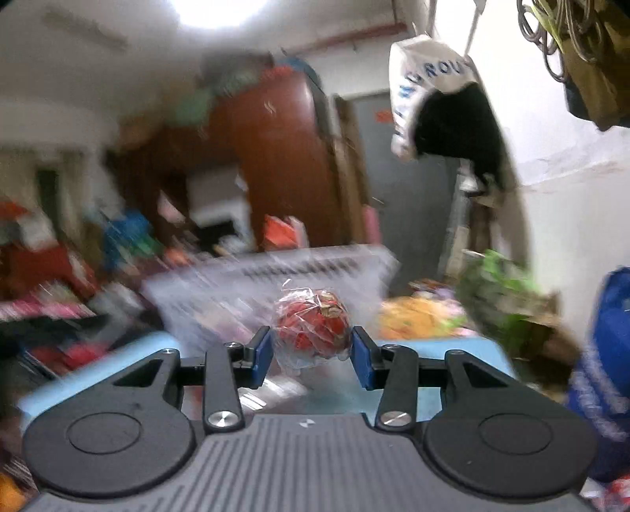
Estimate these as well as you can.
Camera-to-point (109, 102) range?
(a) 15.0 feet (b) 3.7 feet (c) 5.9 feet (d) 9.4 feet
(d)
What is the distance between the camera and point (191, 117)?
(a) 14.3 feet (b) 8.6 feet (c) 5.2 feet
(b)
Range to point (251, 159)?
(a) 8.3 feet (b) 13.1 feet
(a)
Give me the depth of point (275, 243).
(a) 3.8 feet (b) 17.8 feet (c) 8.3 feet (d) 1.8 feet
(c)
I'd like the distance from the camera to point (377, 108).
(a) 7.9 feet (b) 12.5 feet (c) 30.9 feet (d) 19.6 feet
(a)
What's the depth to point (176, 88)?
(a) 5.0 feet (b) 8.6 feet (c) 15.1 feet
(b)
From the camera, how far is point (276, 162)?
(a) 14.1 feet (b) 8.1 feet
(b)
